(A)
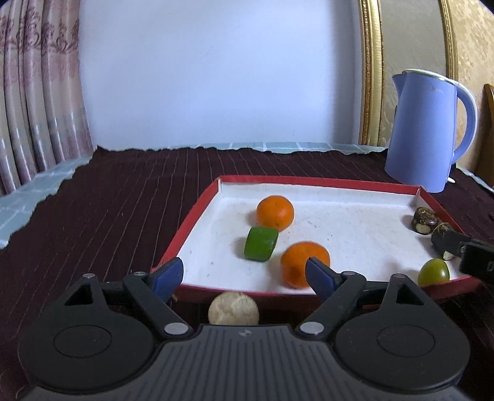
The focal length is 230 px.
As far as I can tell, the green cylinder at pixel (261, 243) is 8.4in from the camera.
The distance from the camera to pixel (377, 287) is 3.2in.
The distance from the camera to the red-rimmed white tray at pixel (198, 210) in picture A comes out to 10.3in.
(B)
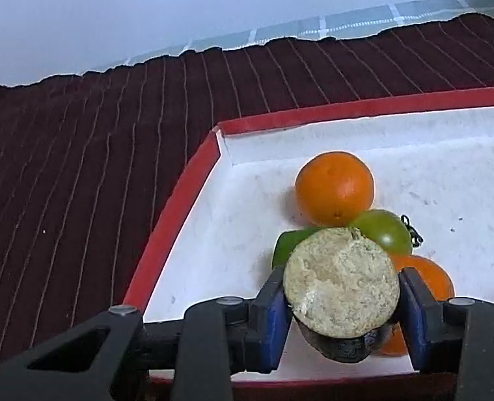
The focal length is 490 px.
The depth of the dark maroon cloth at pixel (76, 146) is 17.9in.
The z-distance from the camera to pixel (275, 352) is 4.4in.
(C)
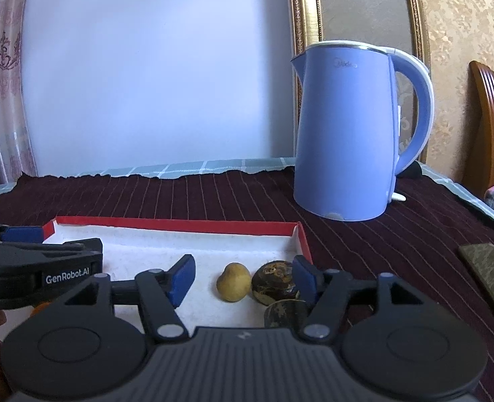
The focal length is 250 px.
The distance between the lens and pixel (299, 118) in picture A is 31.6in.
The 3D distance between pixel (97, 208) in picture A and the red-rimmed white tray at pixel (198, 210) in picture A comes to 8.1in.
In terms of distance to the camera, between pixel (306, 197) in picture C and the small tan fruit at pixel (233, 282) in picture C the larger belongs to pixel (306, 197) in picture C.
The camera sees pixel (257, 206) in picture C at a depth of 14.3in.
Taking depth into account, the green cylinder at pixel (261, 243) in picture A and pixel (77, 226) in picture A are 11.0in apart.
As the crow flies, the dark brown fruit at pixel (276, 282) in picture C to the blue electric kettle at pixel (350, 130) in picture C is 8.2in.
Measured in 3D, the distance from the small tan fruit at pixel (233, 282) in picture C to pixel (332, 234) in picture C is 6.1in.
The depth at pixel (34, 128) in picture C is 32.5in.
